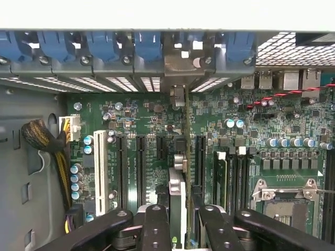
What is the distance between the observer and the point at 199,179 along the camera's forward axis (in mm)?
215

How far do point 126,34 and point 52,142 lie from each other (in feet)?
0.33

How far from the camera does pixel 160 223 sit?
0.09m

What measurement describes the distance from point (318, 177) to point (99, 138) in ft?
0.78

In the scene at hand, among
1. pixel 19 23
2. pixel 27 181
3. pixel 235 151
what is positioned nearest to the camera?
pixel 19 23

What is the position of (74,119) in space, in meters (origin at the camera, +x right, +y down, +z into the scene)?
(-0.088, -0.008, 0.195)

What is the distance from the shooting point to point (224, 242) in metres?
0.07

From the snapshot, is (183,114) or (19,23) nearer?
(19,23)

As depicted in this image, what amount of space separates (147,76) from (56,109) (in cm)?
12.8

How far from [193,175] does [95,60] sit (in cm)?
15.7

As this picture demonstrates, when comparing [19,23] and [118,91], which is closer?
[19,23]

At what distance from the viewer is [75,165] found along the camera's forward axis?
20.8cm

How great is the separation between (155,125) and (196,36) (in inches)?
4.98

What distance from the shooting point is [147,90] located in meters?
0.19

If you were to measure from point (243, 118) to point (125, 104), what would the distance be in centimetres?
12.4

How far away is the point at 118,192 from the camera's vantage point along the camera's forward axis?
0.702 ft

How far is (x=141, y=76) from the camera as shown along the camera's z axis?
0.12 metres

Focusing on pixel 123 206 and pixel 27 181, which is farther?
pixel 123 206

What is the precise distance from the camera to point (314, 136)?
0.22 metres

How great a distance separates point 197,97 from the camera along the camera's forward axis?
21.3 cm

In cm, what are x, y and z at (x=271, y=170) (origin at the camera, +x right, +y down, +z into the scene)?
(11.3, 4.5, 22.1)

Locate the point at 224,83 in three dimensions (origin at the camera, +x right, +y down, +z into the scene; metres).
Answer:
(0.041, -0.032, 0.145)

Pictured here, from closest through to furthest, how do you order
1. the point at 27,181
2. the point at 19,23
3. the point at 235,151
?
1. the point at 19,23
2. the point at 27,181
3. the point at 235,151
